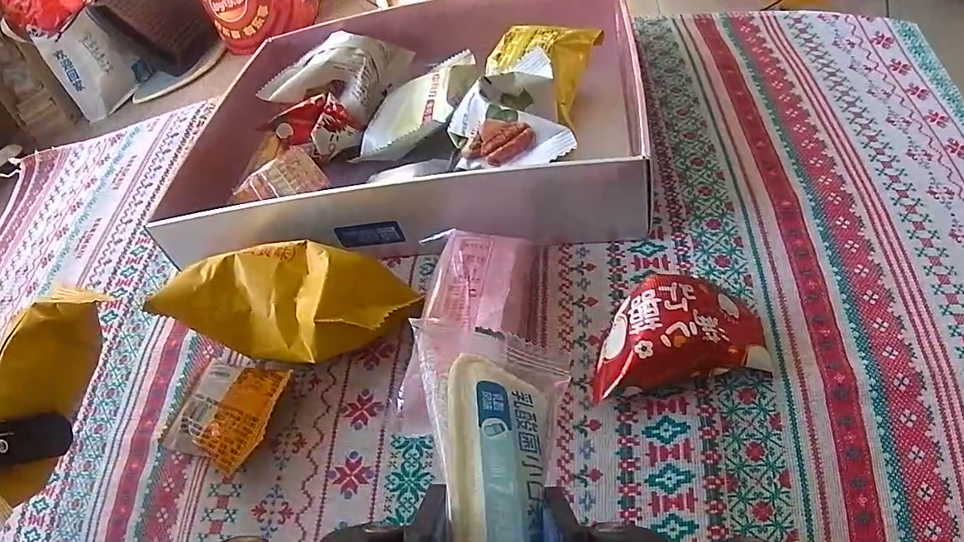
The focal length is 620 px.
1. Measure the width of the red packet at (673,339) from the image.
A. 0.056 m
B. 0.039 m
B
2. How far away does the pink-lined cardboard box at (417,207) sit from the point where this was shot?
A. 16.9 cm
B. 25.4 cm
B
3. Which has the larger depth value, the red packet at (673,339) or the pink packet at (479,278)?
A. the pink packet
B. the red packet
A
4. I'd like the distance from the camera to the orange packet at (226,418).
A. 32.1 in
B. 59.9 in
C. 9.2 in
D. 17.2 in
C
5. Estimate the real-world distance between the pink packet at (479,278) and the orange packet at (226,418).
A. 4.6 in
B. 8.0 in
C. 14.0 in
A
